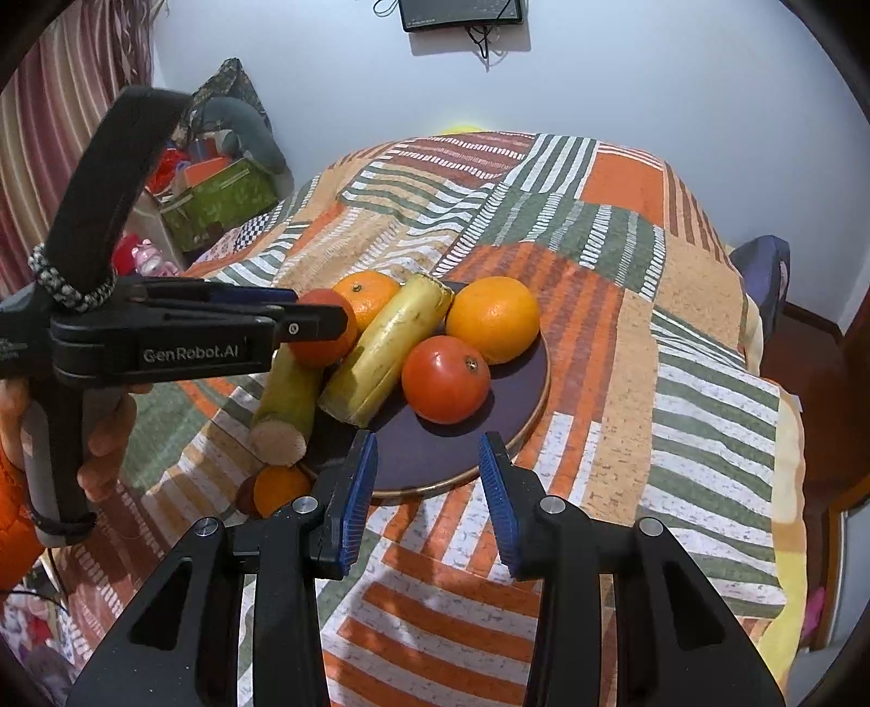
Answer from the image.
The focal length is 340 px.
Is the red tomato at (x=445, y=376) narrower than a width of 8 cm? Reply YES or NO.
YES

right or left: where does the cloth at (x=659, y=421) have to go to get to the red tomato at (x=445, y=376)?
Left

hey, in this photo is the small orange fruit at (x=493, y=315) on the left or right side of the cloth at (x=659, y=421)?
Left

